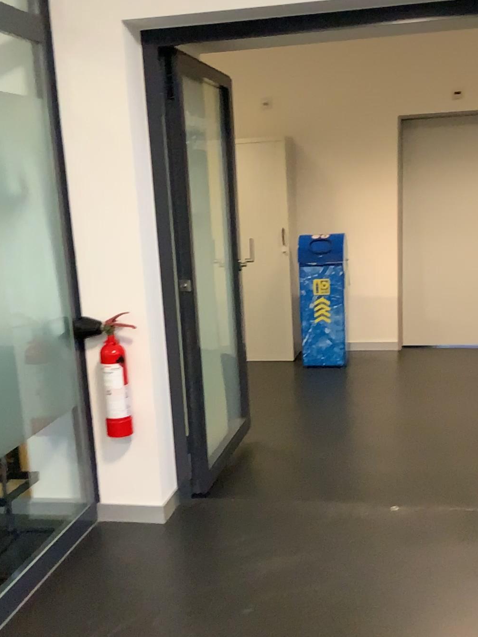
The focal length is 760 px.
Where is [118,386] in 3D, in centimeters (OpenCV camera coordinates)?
(-50, 29, 320)

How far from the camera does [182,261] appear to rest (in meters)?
3.41

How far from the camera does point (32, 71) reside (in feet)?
10.1

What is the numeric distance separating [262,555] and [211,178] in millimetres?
1995

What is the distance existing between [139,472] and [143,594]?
697 millimetres

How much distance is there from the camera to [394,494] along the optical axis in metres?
3.50

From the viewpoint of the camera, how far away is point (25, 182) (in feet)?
10.4

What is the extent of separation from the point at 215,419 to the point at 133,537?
111cm

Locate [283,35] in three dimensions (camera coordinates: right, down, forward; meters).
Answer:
(0.19, -1.18, 3.24)

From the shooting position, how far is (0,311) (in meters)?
2.74

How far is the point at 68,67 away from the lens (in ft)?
9.91

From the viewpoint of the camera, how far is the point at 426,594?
2584mm

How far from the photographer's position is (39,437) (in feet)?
11.0

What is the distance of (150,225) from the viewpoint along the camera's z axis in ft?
10.5

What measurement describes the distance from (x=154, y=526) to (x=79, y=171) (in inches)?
59.8

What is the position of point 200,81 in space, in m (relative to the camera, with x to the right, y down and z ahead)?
(-0.18, -1.14, 3.75)
